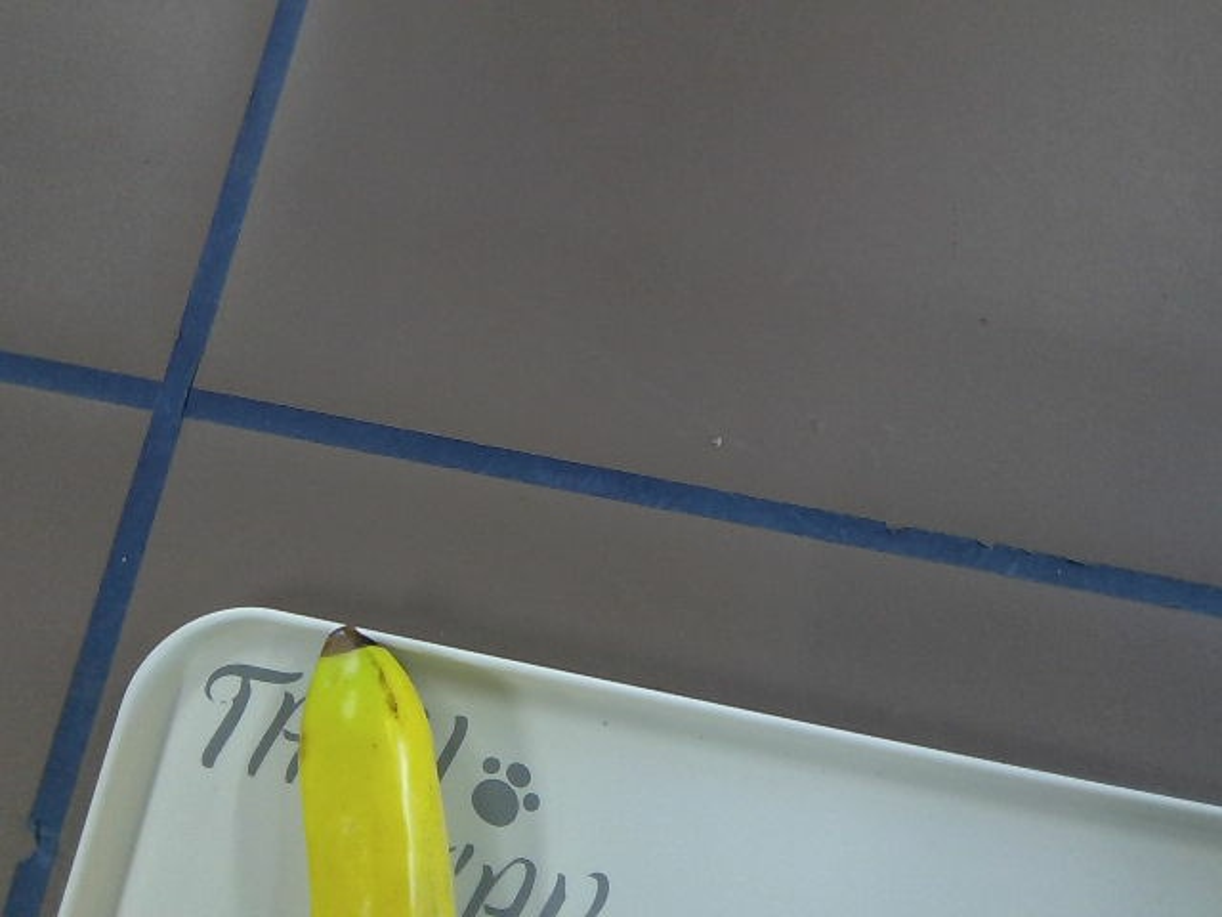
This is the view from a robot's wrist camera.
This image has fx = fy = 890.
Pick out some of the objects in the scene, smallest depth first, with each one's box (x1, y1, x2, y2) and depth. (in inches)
- yellow banana: [300, 627, 454, 917], 8.8 in
- white tray: [59, 609, 1222, 917], 10.5 in

